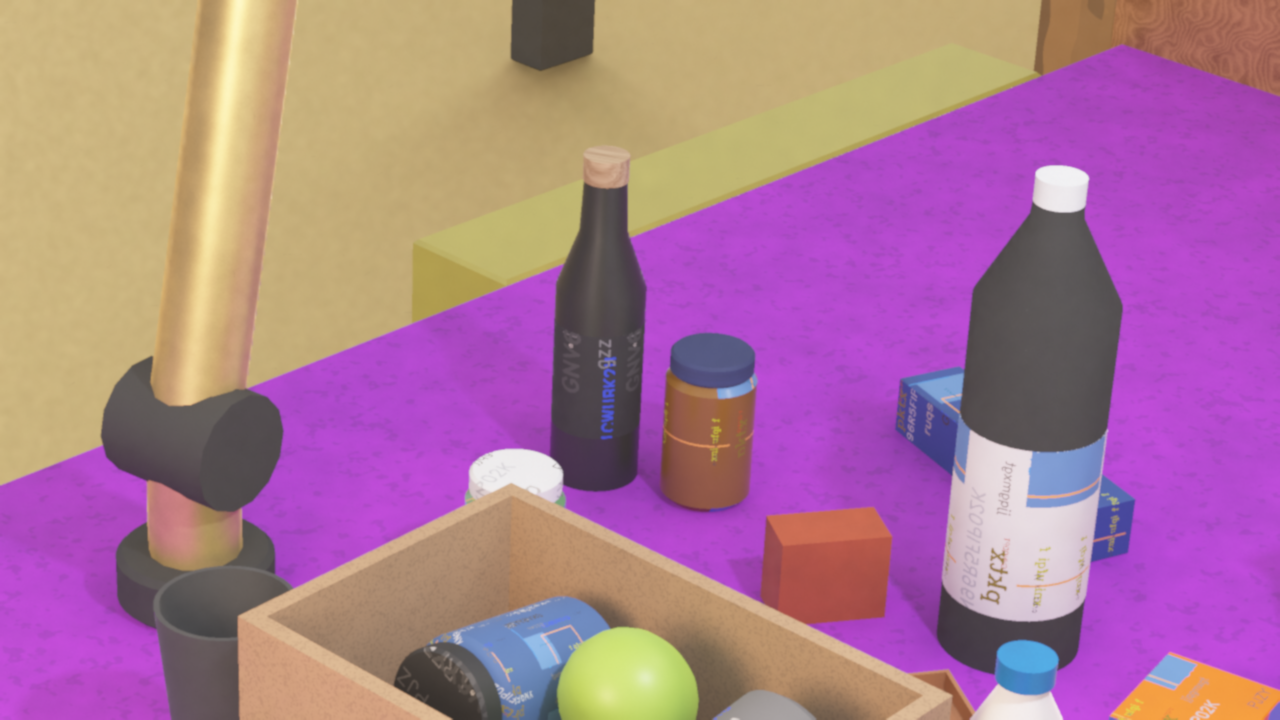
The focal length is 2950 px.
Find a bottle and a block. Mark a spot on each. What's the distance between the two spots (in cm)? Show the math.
Bottle: pixel (599, 336), depth ≈ 191.6 cm
Block: pixel (826, 565), depth ≈ 181.2 cm
Offset across the image ≈ 20.0 cm
Depth offset = 191.6 - 181.2 = 10.4 cm
Straight-line distance = √(offset across the image² + depth offset²) = √(20.0² + 10.4²) = 22.5 cm
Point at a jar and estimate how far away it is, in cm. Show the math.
Location: (708, 422)
Edge pixels: (704, 511), (714, 333)
Span in the image = √((714 - 704)² + (511 - 333)²) = 178 px
Physical span ≈ 11.8 cm
Depth = focal length × physical span / span in the image = 2950 × 11.8 / 178 = 195.6 cm
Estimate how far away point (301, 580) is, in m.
1.849
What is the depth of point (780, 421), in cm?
207.0
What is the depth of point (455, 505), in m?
1.943
